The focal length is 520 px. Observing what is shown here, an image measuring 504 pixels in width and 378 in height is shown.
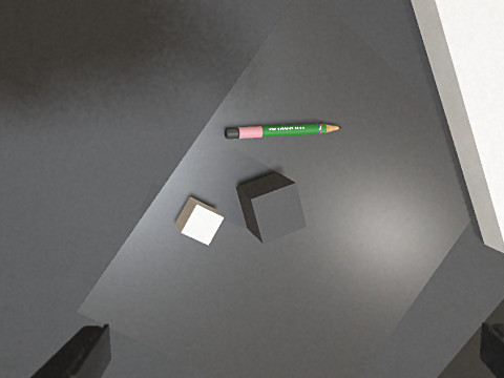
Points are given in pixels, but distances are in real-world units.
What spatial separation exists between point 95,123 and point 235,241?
5.51 inches

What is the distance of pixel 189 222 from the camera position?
36.9cm

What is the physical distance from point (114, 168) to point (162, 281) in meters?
0.095

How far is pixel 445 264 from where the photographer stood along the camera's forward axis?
1.607 ft

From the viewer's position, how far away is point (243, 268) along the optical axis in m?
0.419

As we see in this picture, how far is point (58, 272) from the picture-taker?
0.370 metres

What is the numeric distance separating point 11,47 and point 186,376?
0.920 ft

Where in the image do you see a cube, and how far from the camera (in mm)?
(271, 207), 374 mm

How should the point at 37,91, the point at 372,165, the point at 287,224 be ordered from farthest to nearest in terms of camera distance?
the point at 372,165 > the point at 287,224 > the point at 37,91

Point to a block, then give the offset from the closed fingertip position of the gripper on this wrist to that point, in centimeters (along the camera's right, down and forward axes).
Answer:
(198, 220), offset (-5.0, -2.1, 22.2)

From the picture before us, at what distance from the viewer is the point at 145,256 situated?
0.389 m

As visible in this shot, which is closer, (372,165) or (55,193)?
(55,193)

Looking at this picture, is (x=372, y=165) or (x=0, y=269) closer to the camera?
(x=0, y=269)

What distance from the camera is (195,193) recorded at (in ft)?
1.279

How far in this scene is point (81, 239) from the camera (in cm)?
37.0

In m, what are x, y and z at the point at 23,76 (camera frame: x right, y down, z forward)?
(-0.147, -0.072, 0.332)

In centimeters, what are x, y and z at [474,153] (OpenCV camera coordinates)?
(18.8, -3.1, 43.9)

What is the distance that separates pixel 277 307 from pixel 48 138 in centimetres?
22.7

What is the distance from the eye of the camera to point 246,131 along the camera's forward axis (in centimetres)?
38.3

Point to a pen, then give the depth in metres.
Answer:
(278,131), 0.391 metres
